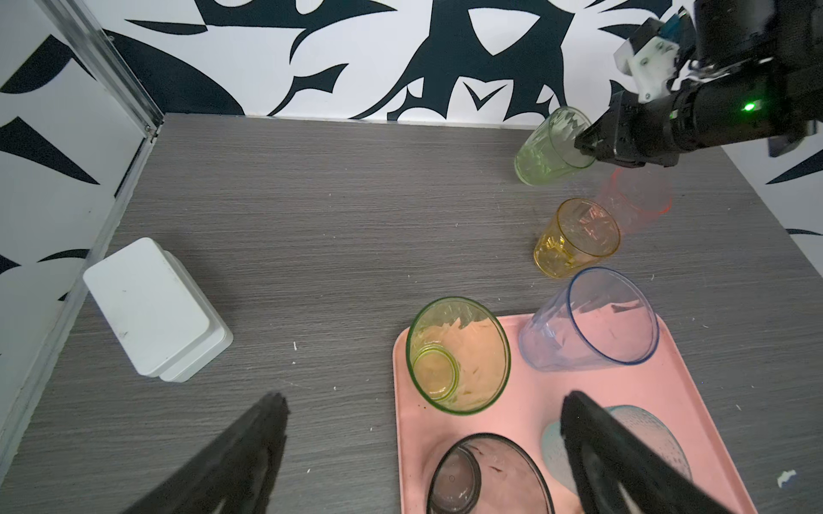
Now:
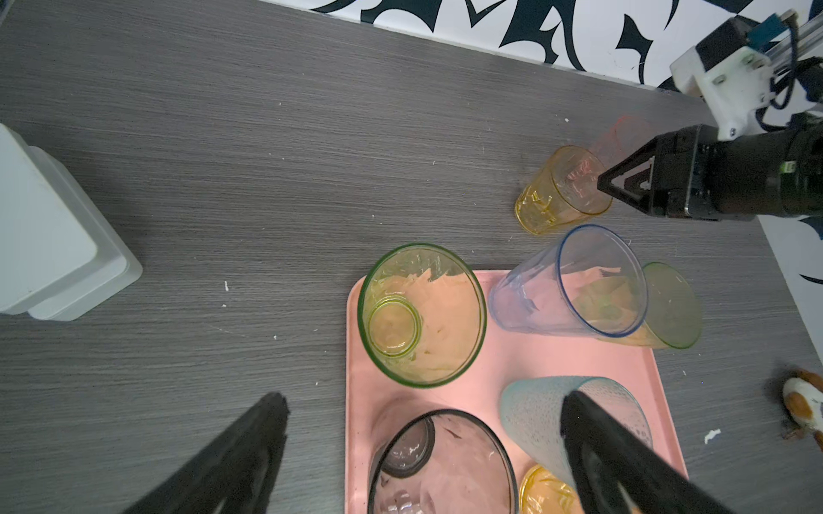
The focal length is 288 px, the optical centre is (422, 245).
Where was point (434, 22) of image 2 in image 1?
[446, 112]
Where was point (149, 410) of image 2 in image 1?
hidden
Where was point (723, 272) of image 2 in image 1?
[762, 297]
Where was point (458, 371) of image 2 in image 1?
[491, 400]
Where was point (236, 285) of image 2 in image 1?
[302, 345]
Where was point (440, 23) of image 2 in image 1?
[451, 111]
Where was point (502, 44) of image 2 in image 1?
[505, 118]
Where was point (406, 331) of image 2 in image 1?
[445, 377]
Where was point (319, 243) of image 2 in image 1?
[366, 303]
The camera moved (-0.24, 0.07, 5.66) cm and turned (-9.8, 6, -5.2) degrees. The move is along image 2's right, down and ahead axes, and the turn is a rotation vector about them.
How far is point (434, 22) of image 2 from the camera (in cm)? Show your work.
In image 1: (446, 112)
Lens distortion: small, but non-square pixels can throw off triangulation
Depth: about 47.3 cm
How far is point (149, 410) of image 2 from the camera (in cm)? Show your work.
In image 1: hidden, so can't triangulate
Depth: about 24.0 cm
